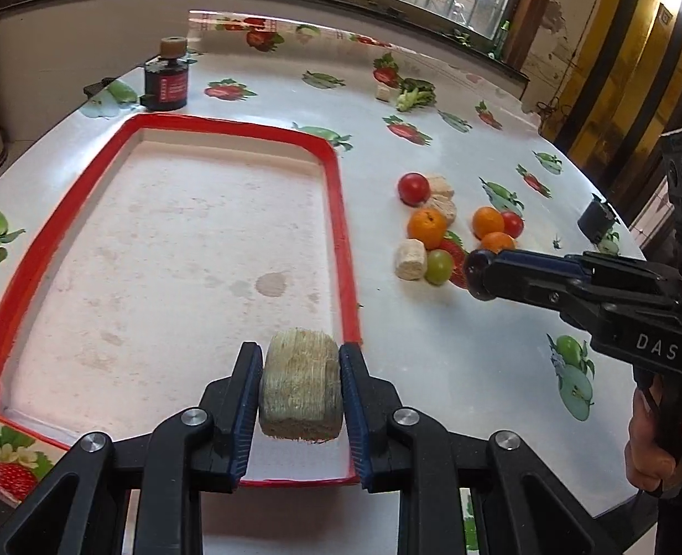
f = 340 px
The estimated depth of the surface at 416,435 from the camera is 7.5 centimetres.
The estimated depth of the surface at 201,193 from the camera is 26.1 centimetres.
The estimated depth of the surface at 515,320 from the camera is 28.1 centimetres.
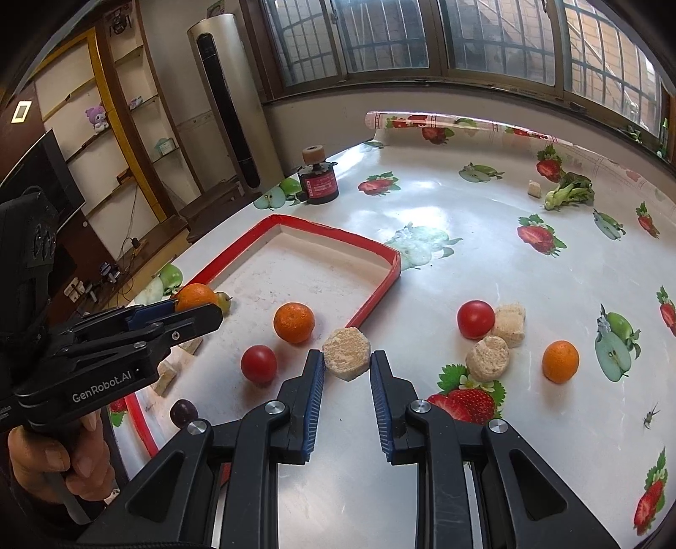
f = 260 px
The estimated depth of the surface at 158,309 from the camera is 15.5 centimetres.
The estimated depth of the surface at 513,334 from the camera is 17.2 centimetres.
The estimated depth of the surface at 514,123 from the camera is 81.7 centimetres.
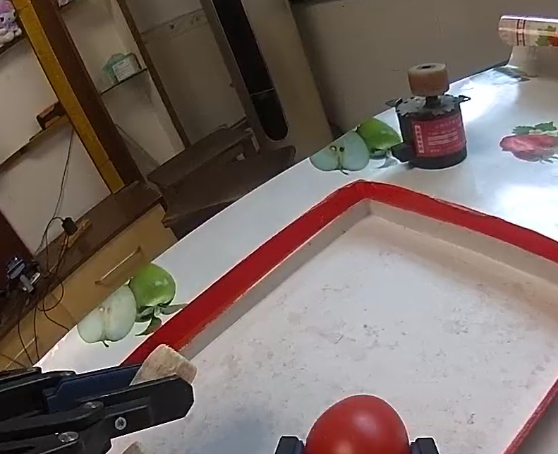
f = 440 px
The estimated depth of the surface at 191,435 from the camera is 22.6 centimetres.
The estimated depth of the surface at 465,414 from the camera is 17.6 centimetres.
The estimated depth of the surface at 135,150 from the camera is 205.2 centimetres.
